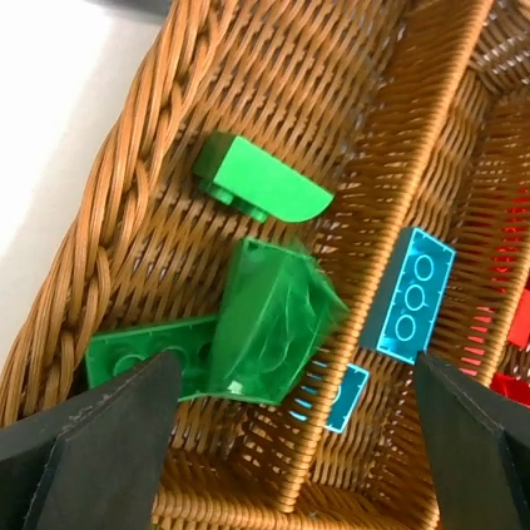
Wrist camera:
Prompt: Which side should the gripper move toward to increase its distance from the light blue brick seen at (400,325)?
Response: Left.

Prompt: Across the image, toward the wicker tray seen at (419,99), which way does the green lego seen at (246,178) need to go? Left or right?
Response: Right.

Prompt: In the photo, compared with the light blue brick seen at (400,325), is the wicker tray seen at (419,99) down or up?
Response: Up.

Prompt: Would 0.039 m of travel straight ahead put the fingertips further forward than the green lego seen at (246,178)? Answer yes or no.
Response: No.

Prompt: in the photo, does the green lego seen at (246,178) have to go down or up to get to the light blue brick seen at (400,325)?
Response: Down.

